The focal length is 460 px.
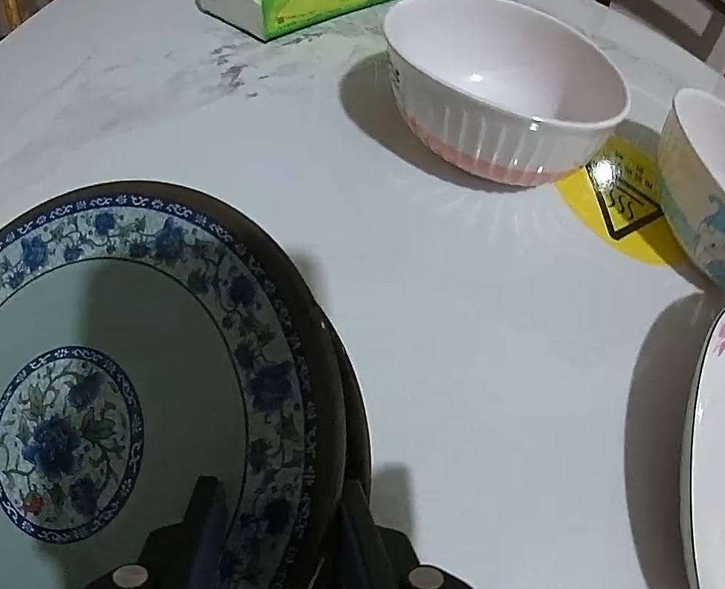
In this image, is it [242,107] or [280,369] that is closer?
[280,369]

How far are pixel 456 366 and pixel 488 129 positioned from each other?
90 mm

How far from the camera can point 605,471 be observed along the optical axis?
15.0cm

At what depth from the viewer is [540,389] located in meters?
0.165

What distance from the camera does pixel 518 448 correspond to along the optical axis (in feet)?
0.503

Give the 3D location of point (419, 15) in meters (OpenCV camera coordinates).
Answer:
(0.034, -0.139, 0.197)

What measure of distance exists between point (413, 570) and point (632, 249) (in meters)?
0.196

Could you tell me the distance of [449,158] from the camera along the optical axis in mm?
195

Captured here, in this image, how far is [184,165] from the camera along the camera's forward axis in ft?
0.705

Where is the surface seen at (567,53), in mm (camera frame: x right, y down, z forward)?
(113, -129, 200)

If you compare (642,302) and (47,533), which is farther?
(642,302)

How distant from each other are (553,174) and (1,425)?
24.7 cm

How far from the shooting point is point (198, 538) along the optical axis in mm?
77

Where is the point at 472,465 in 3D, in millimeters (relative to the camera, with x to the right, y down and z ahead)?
(40, 58, 150)

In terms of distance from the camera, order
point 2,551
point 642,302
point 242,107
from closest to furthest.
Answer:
point 2,551 < point 642,302 < point 242,107

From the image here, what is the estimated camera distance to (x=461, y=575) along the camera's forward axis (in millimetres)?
131

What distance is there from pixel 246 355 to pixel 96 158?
177 mm

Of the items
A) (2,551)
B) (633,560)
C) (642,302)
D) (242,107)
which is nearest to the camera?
(2,551)

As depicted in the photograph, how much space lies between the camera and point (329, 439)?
0.363 ft

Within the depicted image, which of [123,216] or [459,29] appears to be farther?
[459,29]

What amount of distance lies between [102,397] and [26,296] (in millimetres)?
56

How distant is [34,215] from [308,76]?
0.175m

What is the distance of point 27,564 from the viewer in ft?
0.354
